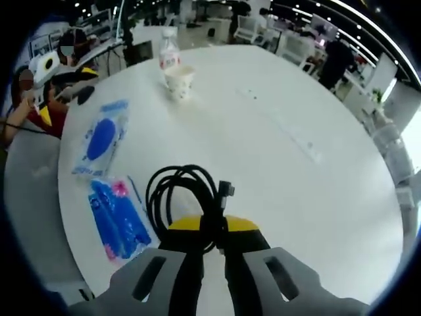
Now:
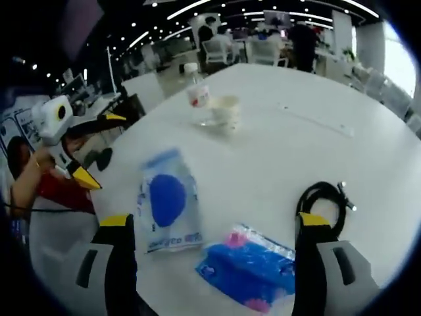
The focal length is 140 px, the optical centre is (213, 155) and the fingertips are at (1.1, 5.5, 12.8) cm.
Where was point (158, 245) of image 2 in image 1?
[78, 171]
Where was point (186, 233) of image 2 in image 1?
[97, 169]
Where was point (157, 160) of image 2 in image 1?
[112, 107]
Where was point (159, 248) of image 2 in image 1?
[77, 173]
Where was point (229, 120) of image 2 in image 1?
[177, 89]
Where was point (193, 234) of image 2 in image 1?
[99, 171]
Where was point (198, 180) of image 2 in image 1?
[127, 132]
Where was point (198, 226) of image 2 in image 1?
[106, 167]
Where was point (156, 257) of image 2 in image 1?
[78, 179]
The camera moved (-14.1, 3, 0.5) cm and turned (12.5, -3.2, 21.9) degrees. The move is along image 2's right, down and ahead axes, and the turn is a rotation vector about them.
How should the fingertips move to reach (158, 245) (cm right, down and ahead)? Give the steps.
Match in image 1: (78, 171)
Lens distortion: too large to triangulate
Depth ≈ 17.0 cm
Right of the camera ≈ -8.5 cm
Down from the camera ≈ 14.0 cm
From the fingertips = (right, down, depth) - fingertips = (-8.5, 14.0, 17.0) - (1.1, 5.5, 12.8) = (-9.6, 8.5, 4.2) cm
Between the fingers? no
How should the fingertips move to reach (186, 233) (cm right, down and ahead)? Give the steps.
Match in image 1: (97, 169)
Lens distortion: too large to triangulate
Depth ≈ 19.1 cm
Right of the camera ≈ -4.2 cm
Down from the camera ≈ 12.2 cm
From the fingertips = (right, down, depth) - fingertips = (-4.2, 12.2, 19.1) - (1.1, 5.5, 12.8) = (-5.3, 6.7, 6.3) cm
Between the fingers? no
